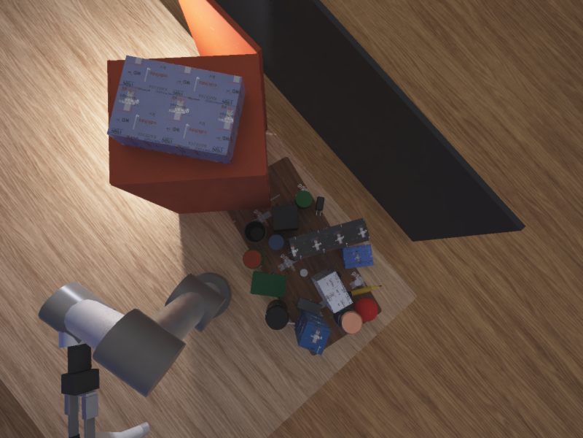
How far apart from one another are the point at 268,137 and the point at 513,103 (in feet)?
5.175

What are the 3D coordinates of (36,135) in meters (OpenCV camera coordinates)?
(-0.845, -0.276, 1.089)

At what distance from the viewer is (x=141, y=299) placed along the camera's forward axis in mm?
1047

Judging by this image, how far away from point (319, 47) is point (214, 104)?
743 mm

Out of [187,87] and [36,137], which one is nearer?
[187,87]

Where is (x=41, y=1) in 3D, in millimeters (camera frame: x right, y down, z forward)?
(-864, -751, 1141)

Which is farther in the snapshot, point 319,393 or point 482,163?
point 482,163

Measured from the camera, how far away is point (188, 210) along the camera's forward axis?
1.024 m

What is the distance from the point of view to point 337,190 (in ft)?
5.801

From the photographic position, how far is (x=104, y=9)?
1148 millimetres

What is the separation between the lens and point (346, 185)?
177.3 cm

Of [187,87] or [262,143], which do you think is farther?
[262,143]

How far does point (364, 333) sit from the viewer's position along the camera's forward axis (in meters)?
1.066

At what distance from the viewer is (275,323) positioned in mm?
913

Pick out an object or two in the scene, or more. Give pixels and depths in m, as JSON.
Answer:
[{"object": "block", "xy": [309, 306], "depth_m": 1.033}, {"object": "box", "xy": [357, 256], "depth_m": 1.065}, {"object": "jar", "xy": [277, 314], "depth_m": 0.916}]

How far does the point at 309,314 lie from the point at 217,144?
614mm

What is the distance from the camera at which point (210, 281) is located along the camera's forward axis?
102.8 cm

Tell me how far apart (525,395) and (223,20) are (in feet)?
7.012
